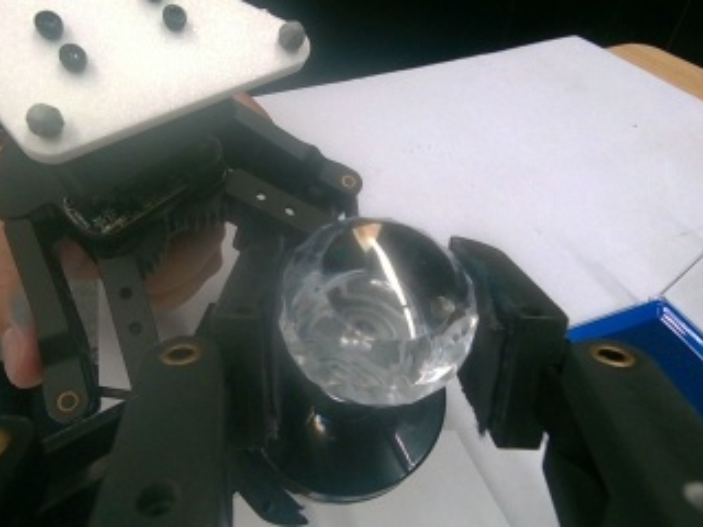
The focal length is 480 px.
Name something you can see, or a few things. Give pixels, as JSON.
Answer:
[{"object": "clear ball-shaped knob", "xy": [374, 310]}]

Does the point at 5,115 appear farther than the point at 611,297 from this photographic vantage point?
No

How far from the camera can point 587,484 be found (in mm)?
65

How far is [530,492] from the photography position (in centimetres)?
19.4

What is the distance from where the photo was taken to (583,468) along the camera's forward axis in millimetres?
67

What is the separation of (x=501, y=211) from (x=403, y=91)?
0.579 ft

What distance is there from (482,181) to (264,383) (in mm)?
294

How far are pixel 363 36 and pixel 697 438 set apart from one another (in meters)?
1.129

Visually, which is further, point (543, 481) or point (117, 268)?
point (543, 481)

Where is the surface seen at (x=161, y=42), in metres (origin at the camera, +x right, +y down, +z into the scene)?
(-0.037, -0.043, 0.091)

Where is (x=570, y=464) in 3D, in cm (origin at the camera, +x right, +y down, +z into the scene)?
(3.2, 2.9, 7.0)

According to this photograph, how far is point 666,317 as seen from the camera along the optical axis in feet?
0.778

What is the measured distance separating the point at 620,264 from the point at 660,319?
0.054 meters

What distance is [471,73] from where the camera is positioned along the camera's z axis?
458 mm

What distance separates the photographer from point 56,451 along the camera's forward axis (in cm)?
6.2

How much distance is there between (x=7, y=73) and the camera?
80 mm

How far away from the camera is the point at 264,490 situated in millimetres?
110

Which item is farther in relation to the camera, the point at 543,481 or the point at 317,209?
the point at 543,481
